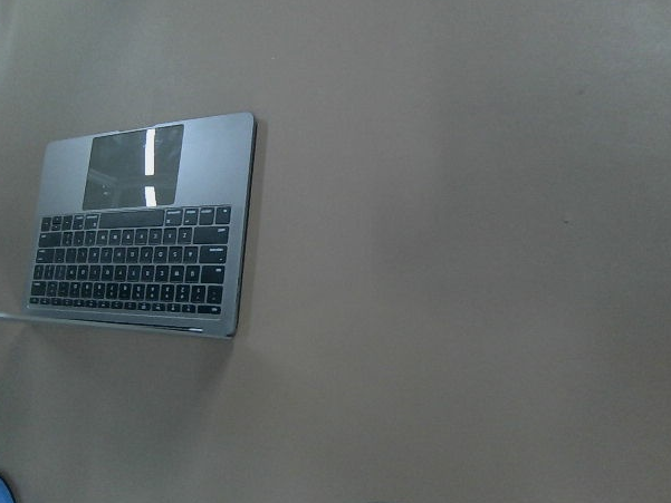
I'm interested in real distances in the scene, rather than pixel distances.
The spot at (337, 464) and the spot at (434, 280) are 16.2 cm apart.
Checking the spot at (109, 292) against the spot at (337, 464), the one with less depth is the spot at (337, 464).
Straight-line distance, the spot at (320, 408) to the spot at (109, 292): 26.0 cm.
The distance from the spot at (344, 123) to the spot at (178, 223) is 18.9 cm.
